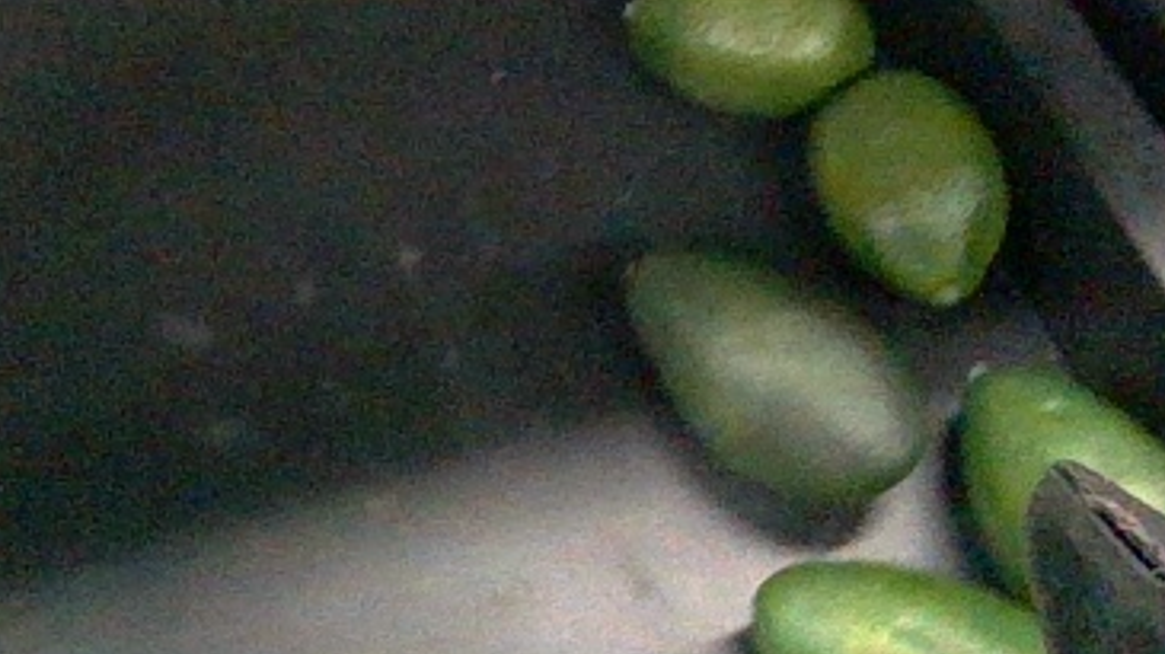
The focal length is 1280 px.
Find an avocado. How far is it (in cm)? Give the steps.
Location: (770, 374)
Edge pixels: (628, 310), (922, 457)
Apparent size = √((922 - 628)² + (457 - 310)²) = 329 px
Actual size ≈ 9.4 cm
Depth = focal length × actual size / apparent size = 1280 × 9.4 / 329 = 36.6 cm
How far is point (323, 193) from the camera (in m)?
0.477
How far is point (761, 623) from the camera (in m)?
0.327
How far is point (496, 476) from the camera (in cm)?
40.3
